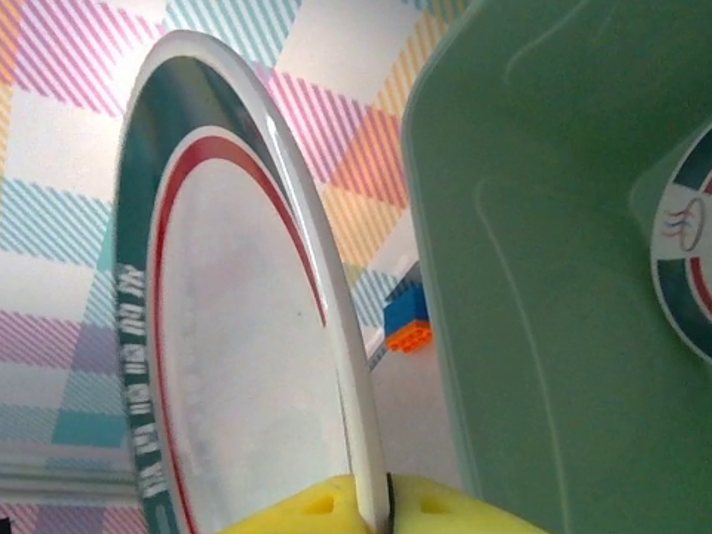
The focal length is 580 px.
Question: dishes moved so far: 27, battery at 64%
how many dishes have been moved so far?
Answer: 27 dishes have been moved so far.

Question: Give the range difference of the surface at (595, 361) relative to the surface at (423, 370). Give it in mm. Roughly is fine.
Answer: -320

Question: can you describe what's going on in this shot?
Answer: a yellow gripper is holding a white plate with a green and red rim above a colorful checked cloth. there's a green bin on the right with another patterned dish partly in view inside it. a small blue and orange block pair sits beside the bin.

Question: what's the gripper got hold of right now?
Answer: it's gripping the edge of a white plate with a green and red rim.

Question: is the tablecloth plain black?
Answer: no, it's a colorful checked pattern with pink, teal, orange and white.

